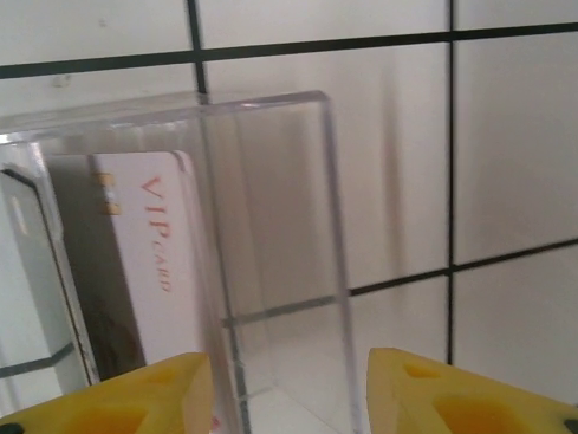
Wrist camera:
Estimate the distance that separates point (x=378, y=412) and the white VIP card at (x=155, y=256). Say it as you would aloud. three inches
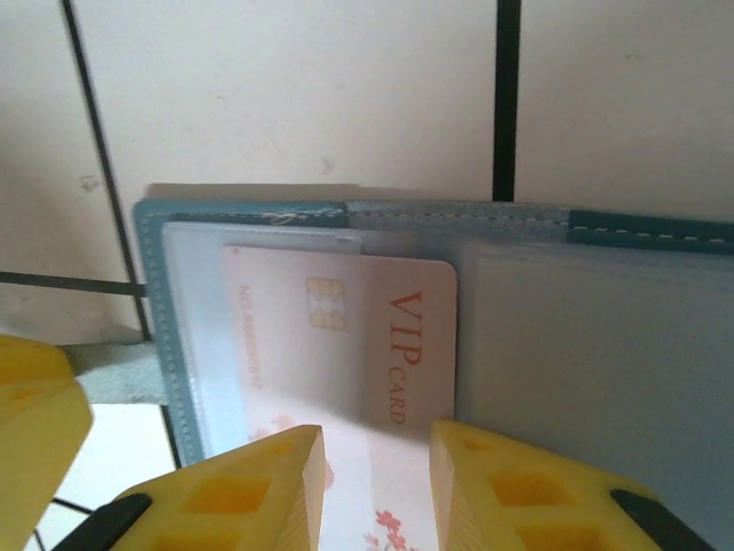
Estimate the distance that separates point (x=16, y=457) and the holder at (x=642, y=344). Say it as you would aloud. five inches
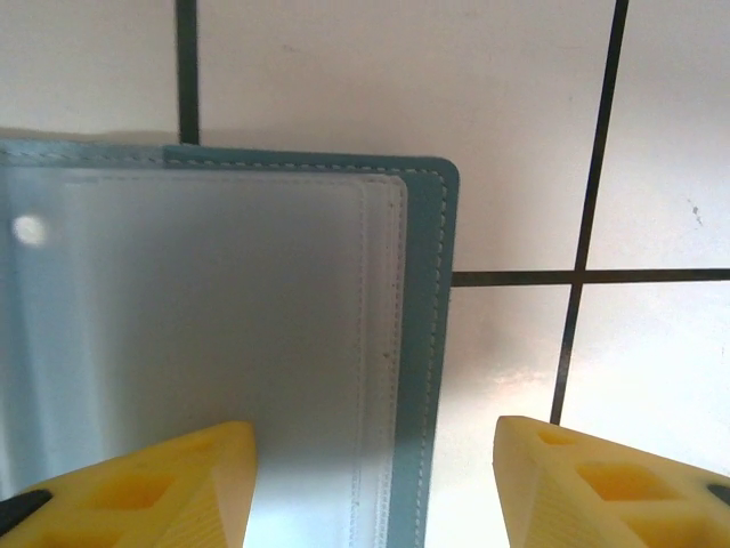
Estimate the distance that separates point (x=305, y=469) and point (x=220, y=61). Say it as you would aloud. four inches
